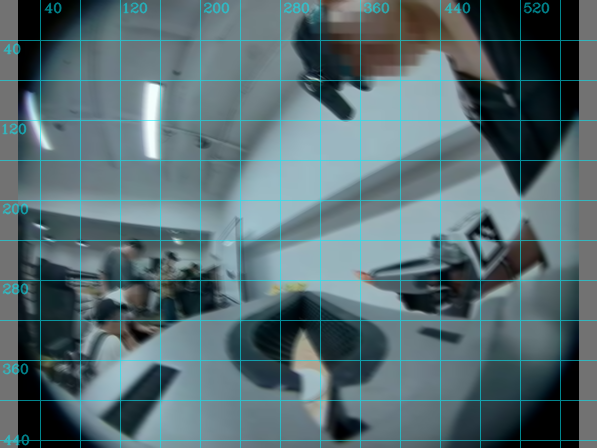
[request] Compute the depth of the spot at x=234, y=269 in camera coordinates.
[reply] 1.27 meters from the camera.
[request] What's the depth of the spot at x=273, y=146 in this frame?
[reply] Roughly 1.28 meters from the viewpoint.
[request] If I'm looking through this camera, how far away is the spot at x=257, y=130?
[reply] The camera is 1.69 meters from the spot at x=257, y=130.
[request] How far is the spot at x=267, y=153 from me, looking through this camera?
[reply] Maybe 1.36 meters.
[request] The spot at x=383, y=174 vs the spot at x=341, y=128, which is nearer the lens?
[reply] That's the spot at x=383, y=174.
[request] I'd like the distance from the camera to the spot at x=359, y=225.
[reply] That's 0.73 meters.
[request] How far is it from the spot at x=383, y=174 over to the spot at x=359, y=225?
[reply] Estimated: 0.31 meters.
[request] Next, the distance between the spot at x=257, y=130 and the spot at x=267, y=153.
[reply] Best guess: 0.75 meters.
